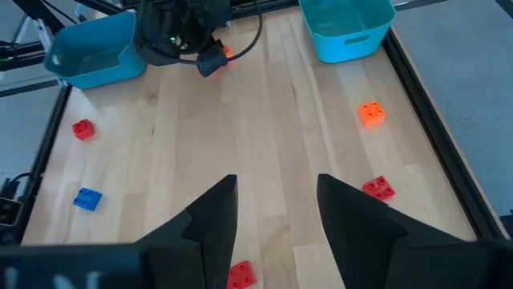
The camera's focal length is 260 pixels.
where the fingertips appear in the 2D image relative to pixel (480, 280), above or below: Above
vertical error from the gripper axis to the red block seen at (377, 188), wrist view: Down 14.0 centimeters
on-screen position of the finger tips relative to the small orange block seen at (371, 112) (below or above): Below
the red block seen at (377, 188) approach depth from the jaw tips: 23.9 centimeters
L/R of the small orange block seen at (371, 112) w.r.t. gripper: Right
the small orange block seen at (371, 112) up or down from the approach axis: Down
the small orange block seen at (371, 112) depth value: 43.9 centimeters
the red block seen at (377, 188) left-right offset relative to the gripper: Right 16.7 centimeters
